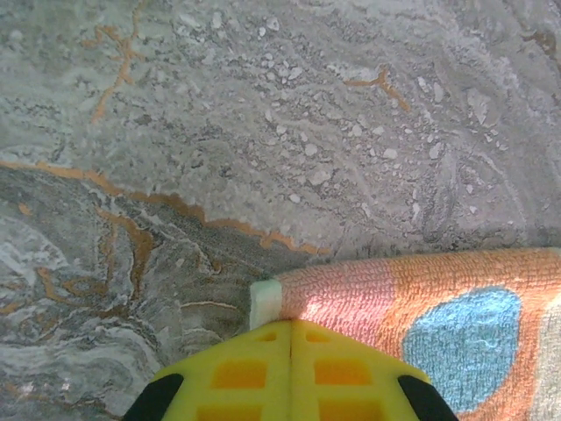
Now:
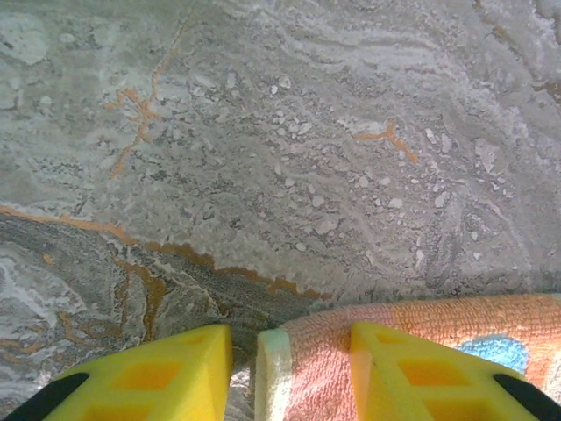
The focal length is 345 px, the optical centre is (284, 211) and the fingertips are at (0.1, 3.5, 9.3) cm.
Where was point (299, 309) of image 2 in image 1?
[295, 264]
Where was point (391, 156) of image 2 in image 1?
[384, 104]
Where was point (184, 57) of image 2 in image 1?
out of view
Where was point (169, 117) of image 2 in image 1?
[152, 57]
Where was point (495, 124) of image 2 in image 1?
[486, 75]
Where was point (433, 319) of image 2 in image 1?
[432, 272]
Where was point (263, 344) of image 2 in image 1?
[254, 294]
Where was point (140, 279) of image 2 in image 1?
[126, 232]
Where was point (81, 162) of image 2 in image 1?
[57, 104]
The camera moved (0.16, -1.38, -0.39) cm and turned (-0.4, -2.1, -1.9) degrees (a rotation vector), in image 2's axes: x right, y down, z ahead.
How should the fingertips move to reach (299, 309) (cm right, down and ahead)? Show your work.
Match in image 1: (295, 264)
Lens distortion: small
Corrected for the turn = (295, 264) rotated by (0.4, 2.1, 1.9) degrees = (306, 262)
Parallax in y = 262 − 309 = -47 px
Pixels from centre = 262 − 211 = 51 px
Depth = (focal length × move down − pixels from centre × move ahead) ÷ parallax = (345 × (-1.38) − 51 × (-0.39)) ÷ (-47) = (-476.1 − (-19.89)) ÷ (-47) = -456.21 ÷ (-47) = 9.7 cm
Right of the camera = (x − centre x) × depth ÷ focal length = (299 − 284) × 9.7 ÷ 345 = 0.4 cm
Down from the camera = (y − centre y) × depth ÷ focal length = (309 − 211) × 9.7 ÷ 345 = 2.8 cm
From the fingertips = (right, down, depth) − fingertips = (0.4, 2.8, 9.7) − (0.1, 3.5, 9.3) = (0.3, -0.7, 0.4) cm
Between the fingers? maybe
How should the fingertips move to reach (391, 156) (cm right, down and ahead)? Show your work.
Match in image 1: (384, 104)
Lens distortion: small
Corrected for the turn = (384, 104) rotated by (0.4, 2.1, 1.9) degrees = (402, 104)
Parallax in y = 104 − 156 = -52 px
Pixels from centre = 104 − 211 = -107 px
Depth = (focal length × move down − pixels from centre × move ahead) ÷ parallax = (345 × (-1.38) − (-107) × (-0.39)) ÷ (-52) = (-476.1 − 41.73) ÷ (-52) = -517.83 ÷ (-52) = 10.0 cm
Right of the camera = (x − centre x) × depth ÷ focal length = (391 − 284) × 10.0 ÷ 345 = 3.1 cm
Down from the camera = (y − centre y) × depth ÷ focal length = (156 − 211) × 10.0 ÷ 345 = -1.6 cm
From the fingertips = (right, down, depth) − fingertips = (3.1, -1.6, 10.0) − (0.1, 3.5, 9.3) = (3.0, -5.1, 0.7) cm
Between the fingers? no
